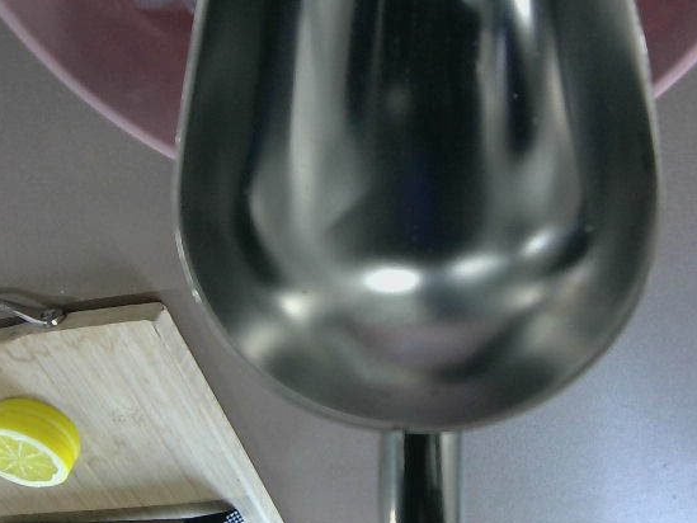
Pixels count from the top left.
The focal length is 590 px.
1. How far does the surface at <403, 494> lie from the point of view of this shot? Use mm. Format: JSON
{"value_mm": 117}
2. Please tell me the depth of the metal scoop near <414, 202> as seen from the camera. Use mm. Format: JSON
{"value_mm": 129}
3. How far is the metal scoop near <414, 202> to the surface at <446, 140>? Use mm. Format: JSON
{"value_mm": 15}
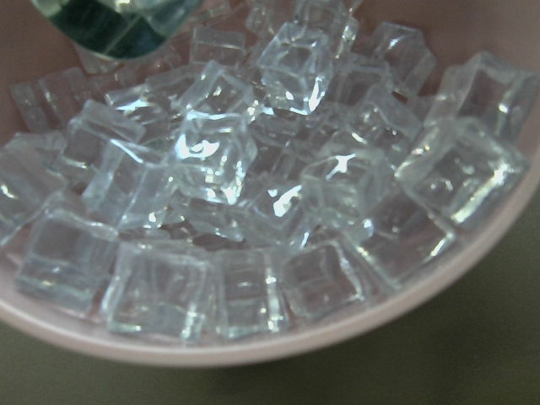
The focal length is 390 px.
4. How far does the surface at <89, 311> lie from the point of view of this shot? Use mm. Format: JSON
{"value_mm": 101}
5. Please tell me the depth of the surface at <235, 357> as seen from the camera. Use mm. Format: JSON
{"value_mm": 81}
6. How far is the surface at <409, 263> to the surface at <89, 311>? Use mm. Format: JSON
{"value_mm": 88}
